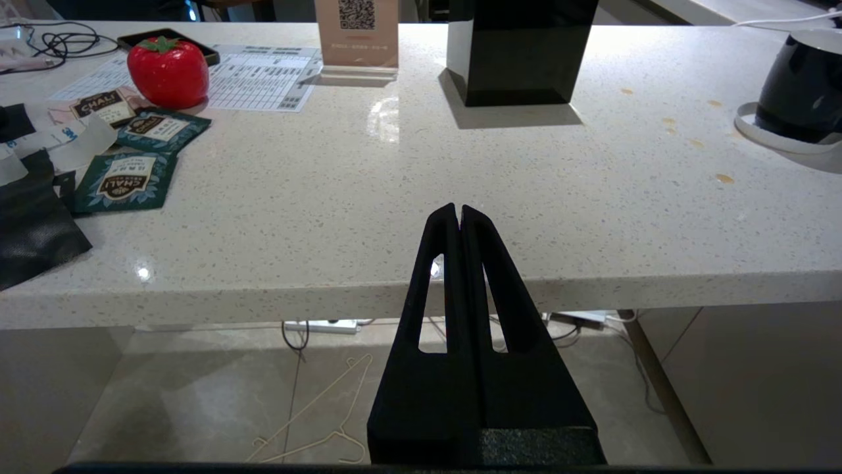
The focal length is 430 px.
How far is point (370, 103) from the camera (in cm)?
52.1
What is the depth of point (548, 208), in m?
0.377
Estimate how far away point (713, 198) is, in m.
0.395
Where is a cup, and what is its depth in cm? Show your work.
Position in the image: (799, 92)
Opposite edges: (798, 31), (798, 140)
Apparent span = 140 - 31 = 109 px
Real span ~ 11.0 cm
Distance from the camera = focal length * real span / apparent span = 430 * 11.0 / 109 = 43.4 cm
